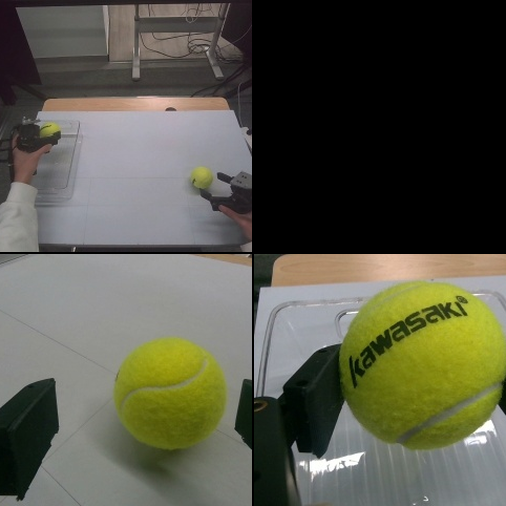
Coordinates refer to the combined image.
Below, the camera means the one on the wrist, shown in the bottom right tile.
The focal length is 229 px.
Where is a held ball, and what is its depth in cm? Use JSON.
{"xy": [424, 364], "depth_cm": 6.0}
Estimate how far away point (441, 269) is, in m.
0.342
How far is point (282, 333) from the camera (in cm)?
15.8
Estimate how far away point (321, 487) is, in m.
0.153
